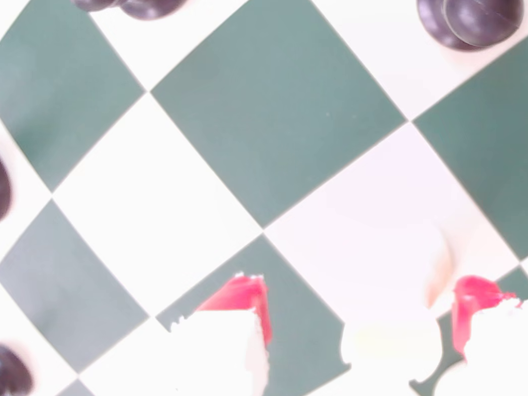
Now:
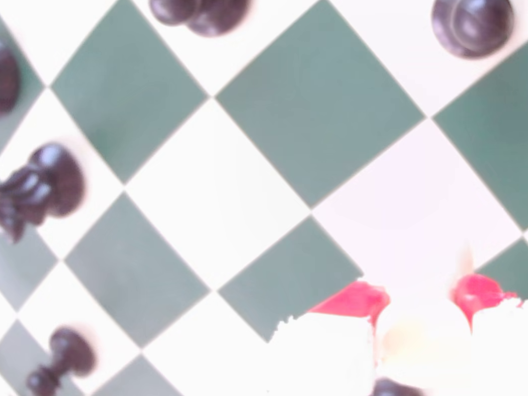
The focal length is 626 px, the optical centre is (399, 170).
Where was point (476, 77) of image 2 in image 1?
[470, 73]
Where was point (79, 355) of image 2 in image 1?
[15, 376]
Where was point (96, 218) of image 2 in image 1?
[24, 228]
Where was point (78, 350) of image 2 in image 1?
[13, 371]
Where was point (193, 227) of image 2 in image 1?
[130, 245]
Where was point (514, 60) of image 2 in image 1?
[518, 53]
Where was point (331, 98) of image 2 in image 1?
[289, 96]
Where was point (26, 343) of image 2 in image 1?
out of view
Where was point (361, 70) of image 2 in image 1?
[327, 61]
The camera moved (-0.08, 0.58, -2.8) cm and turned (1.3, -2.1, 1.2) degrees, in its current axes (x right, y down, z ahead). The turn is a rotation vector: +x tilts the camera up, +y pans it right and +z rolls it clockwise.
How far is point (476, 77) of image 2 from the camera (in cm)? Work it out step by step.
Match in image 1: (470, 73)
Lens distortion: small
Corrected for the turn = (470, 73) rotated by (-1.3, 2.1, -1.2) degrees = (491, 85)
Disparity in x = 491 - 476 = 15 px
Pixels from centre = 491 - 399 = 92 px
Depth = (focal length * move right - pixels from centre * move ahead) / disparity = (626 * (-0.08) - 92 * (-2.8)) / 15 = (-50.08 - (-257.6)) / 15 = 207.52 / 15 = 13.8 cm
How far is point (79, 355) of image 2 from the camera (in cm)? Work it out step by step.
Match in image 1: (15, 376)
Lens distortion: too large to triangulate
Depth by eye: about 16.6 cm
